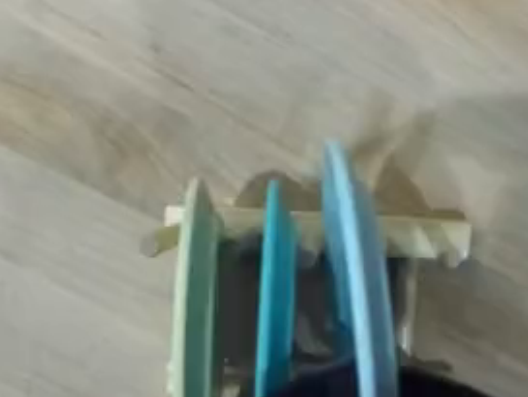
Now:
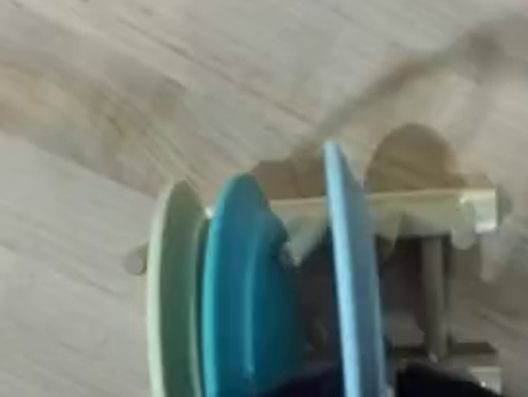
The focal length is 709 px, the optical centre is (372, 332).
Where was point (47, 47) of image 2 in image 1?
[59, 74]
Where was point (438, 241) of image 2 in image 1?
[415, 262]
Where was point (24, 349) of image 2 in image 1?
[10, 354]
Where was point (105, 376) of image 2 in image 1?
[89, 383]
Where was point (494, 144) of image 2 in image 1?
[462, 182]
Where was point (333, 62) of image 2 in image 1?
[322, 103]
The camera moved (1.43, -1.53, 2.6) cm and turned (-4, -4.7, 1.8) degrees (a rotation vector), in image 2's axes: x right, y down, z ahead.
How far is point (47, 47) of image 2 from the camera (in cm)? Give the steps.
In image 1: (59, 74)
Lens distortion: small
Without the rotation = (59, 74) rotated by (4, 4.7, -1.8) degrees = (110, 35)
Shift in x = 110 − 47 = 63 px
Pixels from centre = 110 − 372 = -262 px
Depth = (focal length × move right − pixels from centre × move ahead) / shift = (709 × 1.43 − (-262) × 2.6) / 63 = (1013.87 − (-681.2)) / 63 = 1695.07 / 63 = 26.9 cm
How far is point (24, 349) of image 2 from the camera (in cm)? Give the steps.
In image 1: (10, 354)
Lens distortion: small
Without the rotation = (10, 354) rotated by (4, 4.7, -1.8) degrees = (81, 315)
Shift in x = 81 − 24 = 57 px
Pixels from centre = 81 − 372 = -291 px
Depth = (focal length × move right − pixels from centre × move ahead) / shift = (709 × 1.43 − (-291) × 2.6) / 57 = (1013.87 − (-756.6)) / 57 = 1770.47 / 57 = 31.1 cm
